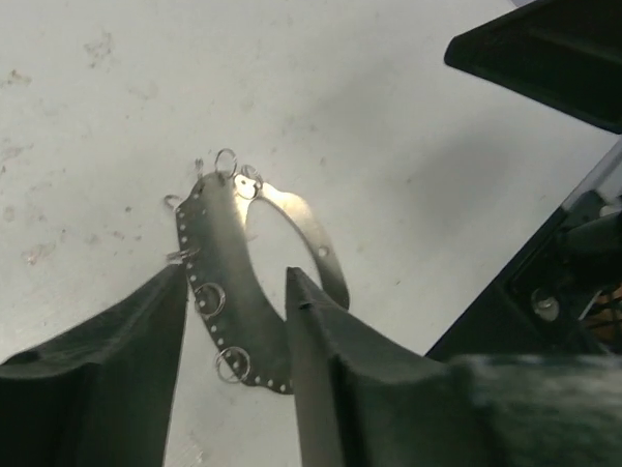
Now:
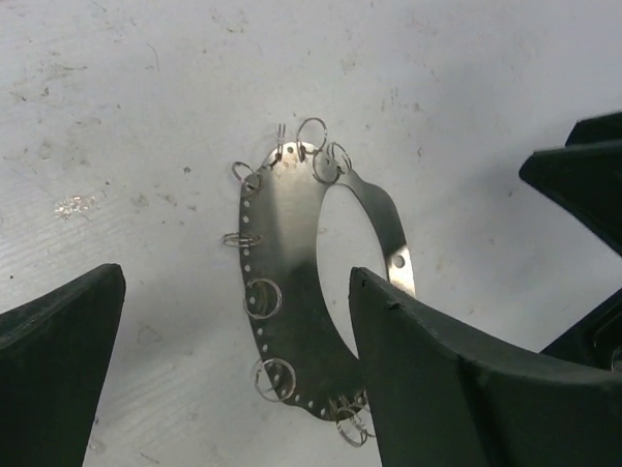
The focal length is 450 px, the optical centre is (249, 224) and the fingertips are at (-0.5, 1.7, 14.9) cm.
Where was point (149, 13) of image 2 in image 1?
[77, 97]
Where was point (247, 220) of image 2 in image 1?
[186, 239]
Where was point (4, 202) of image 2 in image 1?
out of view
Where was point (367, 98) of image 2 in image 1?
[269, 128]
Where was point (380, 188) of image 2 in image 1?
[295, 196]
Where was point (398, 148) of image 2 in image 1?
[304, 161]
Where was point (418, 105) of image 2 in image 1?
[313, 126]
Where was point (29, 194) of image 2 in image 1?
[0, 250]
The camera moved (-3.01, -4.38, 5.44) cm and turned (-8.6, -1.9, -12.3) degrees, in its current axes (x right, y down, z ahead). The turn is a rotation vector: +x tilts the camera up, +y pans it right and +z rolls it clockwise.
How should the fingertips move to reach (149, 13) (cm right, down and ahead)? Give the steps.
In image 1: (77, 97)
Lens distortion: small
Corrected for the turn = (77, 97) rotated by (8.6, 1.9, 12.3) degrees = (124, -12)
Disparity in x = 124 - 149 = -25 px
Pixels from centre = 124 - 249 = -125 px
Depth = (focal length * move right - pixels from centre * move ahead) / disparity = (450 * (-3.01) - (-125) * 5.44) / (-25) = (-1354.5 - (-680)) / (-25) = -674.5 / (-25) = 27.0 cm
Right of the camera = (x - centre x) * depth / focal length = (149 - 249) * 27.0 / 450 = -6.0 cm
Down from the camera = (y - centre y) * depth / focal length = (13 - 224) * 27.0 / 450 = -12.7 cm
Offset = (right, down, depth) - fingertips = (-6.0, -12.7, 27.0) - (-0.5, 1.7, 14.9) = (-5.5, -14.4, 12.1) cm
Would the fingertips close on that exact spot? no
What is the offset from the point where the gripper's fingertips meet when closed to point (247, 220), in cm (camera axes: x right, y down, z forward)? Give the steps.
In image 1: (186, 239)
Lens distortion: small
Corrected for the turn = (186, 239) rotated by (8.6, 1.9, 12.3) degrees = (206, 160)
Disparity in y = 160 - 220 = -60 px
Pixels from centre = 160 - 224 = -64 px
Depth = (focal length * move down - pixels from centre * move ahead) / disparity = (450 * (-4.38) - (-64) * 5.44) / (-60) = (-1971 - (-348.16)) / (-60) = -1622.84 / (-60) = 27.0 cm
Right of the camera = (x - centre x) * depth / focal length = (247 - 249) * 27.0 / 450 = -0.1 cm
Down from the camera = (y - centre y) * depth / focal length = (220 - 224) * 27.0 / 450 = -0.2 cm
Offset = (right, down, depth) - fingertips = (-0.1, -0.2, 27.0) - (-0.5, 1.7, 14.9) = (0.4, -1.9, 12.1) cm
Would the fingertips close on that exact spot? no
